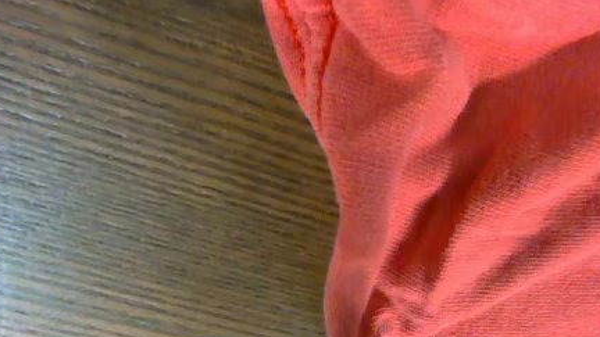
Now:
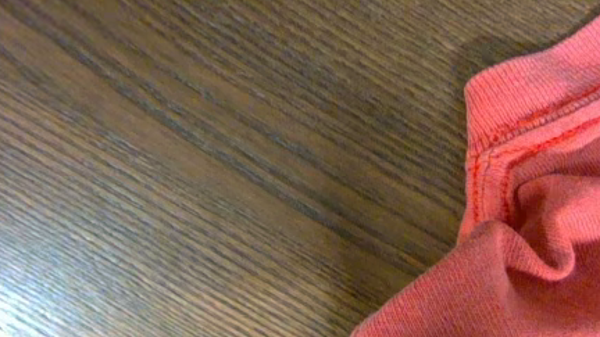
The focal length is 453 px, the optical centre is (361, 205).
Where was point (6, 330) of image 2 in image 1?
out of view
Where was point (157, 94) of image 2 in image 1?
out of view
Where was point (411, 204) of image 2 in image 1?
out of view
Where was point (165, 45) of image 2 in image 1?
out of view
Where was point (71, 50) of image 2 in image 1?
out of view
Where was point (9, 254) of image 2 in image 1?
out of view
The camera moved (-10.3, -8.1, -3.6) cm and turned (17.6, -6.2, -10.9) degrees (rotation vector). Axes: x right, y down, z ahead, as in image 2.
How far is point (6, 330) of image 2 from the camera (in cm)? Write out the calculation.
Same point in image 1: out of view, so can't triangulate
Depth ~ 11.7 cm
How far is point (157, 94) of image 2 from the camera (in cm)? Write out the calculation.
Same point in image 1: out of view, so can't triangulate
Depth ~ 11.8 cm
